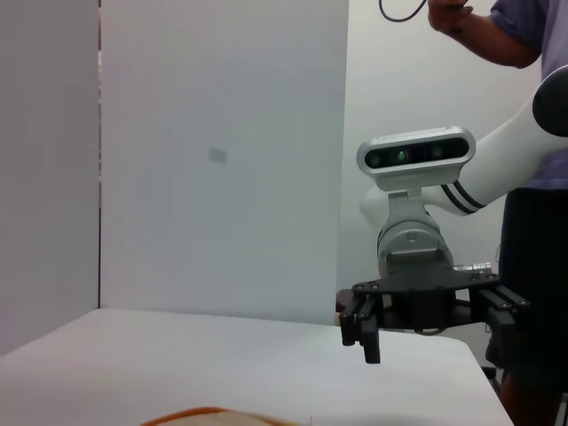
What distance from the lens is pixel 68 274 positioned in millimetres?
825

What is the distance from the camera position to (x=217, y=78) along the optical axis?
0.854 metres

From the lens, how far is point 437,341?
2.617 feet

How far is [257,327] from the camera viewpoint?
83.1 centimetres

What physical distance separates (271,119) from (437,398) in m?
0.471

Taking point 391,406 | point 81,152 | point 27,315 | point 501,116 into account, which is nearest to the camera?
point 391,406

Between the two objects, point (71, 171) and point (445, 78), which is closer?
point (71, 171)

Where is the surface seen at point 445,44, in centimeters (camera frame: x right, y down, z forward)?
(63.1, -64.6, 206.3)

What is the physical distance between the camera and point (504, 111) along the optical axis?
2.059 metres

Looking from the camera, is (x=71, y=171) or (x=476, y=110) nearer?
(x=71, y=171)

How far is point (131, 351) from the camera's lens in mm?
710

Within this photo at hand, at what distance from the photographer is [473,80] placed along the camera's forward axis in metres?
2.061

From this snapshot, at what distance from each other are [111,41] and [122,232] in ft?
1.010

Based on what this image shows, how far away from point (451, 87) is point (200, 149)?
4.879 ft

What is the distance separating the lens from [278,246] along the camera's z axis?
2.851ft

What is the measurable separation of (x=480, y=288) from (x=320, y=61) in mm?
511

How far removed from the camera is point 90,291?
35.21 inches

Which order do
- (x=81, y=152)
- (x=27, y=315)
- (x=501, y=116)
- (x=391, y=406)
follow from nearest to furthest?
(x=391, y=406) < (x=27, y=315) < (x=81, y=152) < (x=501, y=116)

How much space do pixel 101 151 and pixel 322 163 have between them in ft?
1.193

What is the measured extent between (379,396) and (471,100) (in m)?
1.721

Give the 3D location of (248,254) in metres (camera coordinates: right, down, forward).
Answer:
(-0.049, 0.063, 0.878)

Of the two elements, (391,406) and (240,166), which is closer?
(391,406)

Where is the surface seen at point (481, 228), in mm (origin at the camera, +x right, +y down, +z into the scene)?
(828, 53, 2217)
